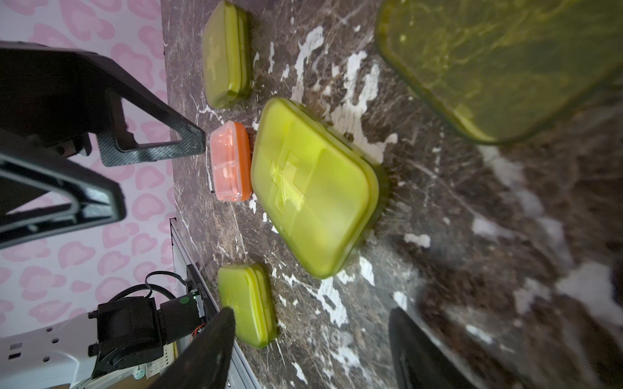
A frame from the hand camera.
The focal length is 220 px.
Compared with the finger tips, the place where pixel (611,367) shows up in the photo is lower.
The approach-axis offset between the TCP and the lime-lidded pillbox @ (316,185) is 1.6 in.
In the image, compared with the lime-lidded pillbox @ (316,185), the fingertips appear lower.
